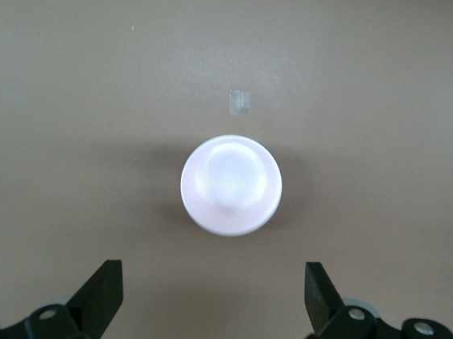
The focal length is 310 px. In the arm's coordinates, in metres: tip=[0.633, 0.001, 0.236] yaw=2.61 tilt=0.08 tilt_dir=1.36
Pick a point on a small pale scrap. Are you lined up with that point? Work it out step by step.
Small pale scrap: pixel (240, 98)
Where the gripper would land: (222, 169)
Error right in the picture ≈ 0.025 m
Error up in the picture ≈ 0.090 m
Picture right, in the arm's axes = (cos(yaw), sin(yaw)) = (cos(2.61), sin(2.61)) = (-0.862, 0.507)
Picture up, in the arm's axes = (-sin(yaw), cos(yaw)) = (-0.507, -0.862)
Move = error right * picture right + error up * picture up = 0.025 * (-0.862, 0.507) + 0.090 * (-0.507, -0.862) = (-0.067, -0.065) m
New position = tip + move = (0.633, 0.001) + (-0.067, -0.065) = (0.566, -0.064) m
Length of the move = sqrt((-0.067)^2 + (-0.065)^2) = 0.093 m
Lined up (within 0.02 m)? 0.093 >= 0.02, so no
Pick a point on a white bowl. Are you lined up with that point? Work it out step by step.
White bowl: pixel (230, 179)
Where the gripper would land: (222, 169)
Error right in the picture ≈ 0.011 m
Error up in the picture ≈ -0.013 m
Picture right, in the arm's axes = (cos(yaw), sin(yaw)) = (cos(2.61), sin(2.61)) = (-0.862, 0.507)
Picture up, in the arm's axes = (-sin(yaw), cos(yaw)) = (-0.507, -0.862)
Move = error right * picture right + error up * picture up = 0.011 * (-0.862, 0.507) + (-0.013) * (-0.507, -0.862) = (-0.003, 0.017) m
New position = tip + move = (0.633, 0.001) + (-0.003, 0.017) = (0.630, 0.018) m
Length of the move = sqrt((-0.003)^2 + 0.017^2) = 0.017 m
Lined up (within 0.02 m)? 0.017 < 0.02, so yes
